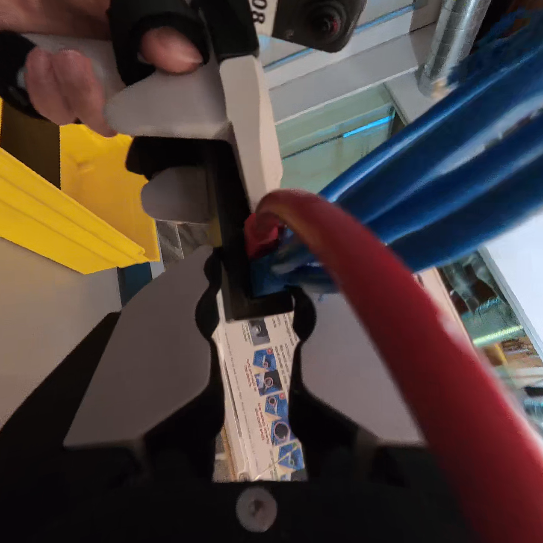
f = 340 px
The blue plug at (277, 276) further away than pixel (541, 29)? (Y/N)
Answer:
Y.
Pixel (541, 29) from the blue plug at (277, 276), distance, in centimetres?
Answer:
Close to 9.0 centimetres.
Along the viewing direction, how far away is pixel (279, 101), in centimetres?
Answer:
I'd say 336.5 centimetres.
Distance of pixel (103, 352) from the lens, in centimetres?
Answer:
About 8.0 centimetres.
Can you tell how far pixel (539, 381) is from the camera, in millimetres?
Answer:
About 2535 millimetres from the camera.
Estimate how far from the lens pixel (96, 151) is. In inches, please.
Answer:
Roughly 19.6 inches.
